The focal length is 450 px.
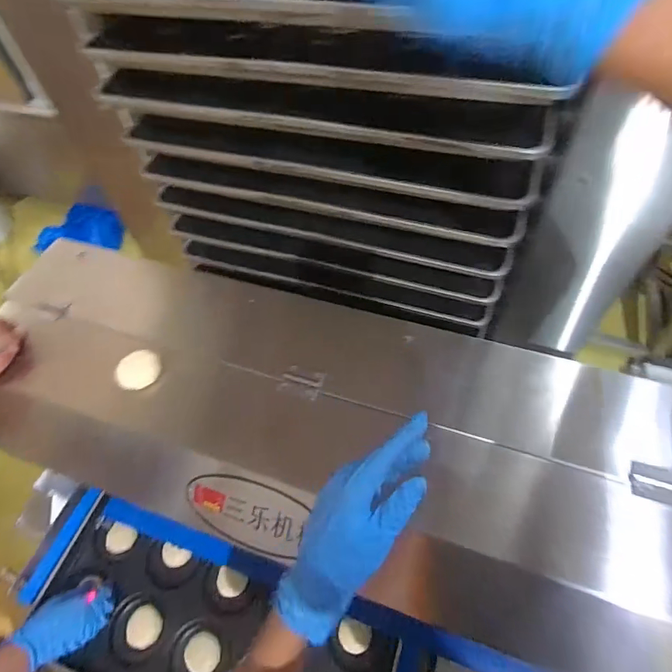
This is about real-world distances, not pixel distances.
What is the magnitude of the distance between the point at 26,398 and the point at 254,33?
2.172 ft

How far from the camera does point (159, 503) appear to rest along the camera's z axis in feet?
3.03

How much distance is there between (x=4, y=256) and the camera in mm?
2280

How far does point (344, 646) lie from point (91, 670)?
42.1 cm

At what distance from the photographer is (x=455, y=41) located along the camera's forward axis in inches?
9.64

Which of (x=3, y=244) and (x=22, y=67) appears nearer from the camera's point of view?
(x=22, y=67)

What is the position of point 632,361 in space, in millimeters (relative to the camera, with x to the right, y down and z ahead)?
(503, 42, 761)

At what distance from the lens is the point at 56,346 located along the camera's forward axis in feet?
2.36

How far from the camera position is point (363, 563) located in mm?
373

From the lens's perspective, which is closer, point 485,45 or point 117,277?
point 485,45

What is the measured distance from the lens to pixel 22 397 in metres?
0.74

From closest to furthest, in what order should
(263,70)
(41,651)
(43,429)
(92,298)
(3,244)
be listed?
1. (263,70)
2. (41,651)
3. (43,429)
4. (92,298)
5. (3,244)

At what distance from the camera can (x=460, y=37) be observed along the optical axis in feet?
0.79

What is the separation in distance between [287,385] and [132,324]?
59.2 centimetres

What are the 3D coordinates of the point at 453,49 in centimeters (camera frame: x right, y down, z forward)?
(6.7, -16.5, 25.0)

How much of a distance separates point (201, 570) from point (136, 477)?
0.22 meters

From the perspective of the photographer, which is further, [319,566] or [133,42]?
[133,42]

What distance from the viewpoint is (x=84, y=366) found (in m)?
0.77

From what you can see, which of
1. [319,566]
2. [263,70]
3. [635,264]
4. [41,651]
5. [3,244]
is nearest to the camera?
[319,566]

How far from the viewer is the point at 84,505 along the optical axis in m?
0.86

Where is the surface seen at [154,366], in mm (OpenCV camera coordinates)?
(-250, 40, 623)

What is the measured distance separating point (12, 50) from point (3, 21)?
0.11m

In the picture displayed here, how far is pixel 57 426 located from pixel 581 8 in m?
0.91
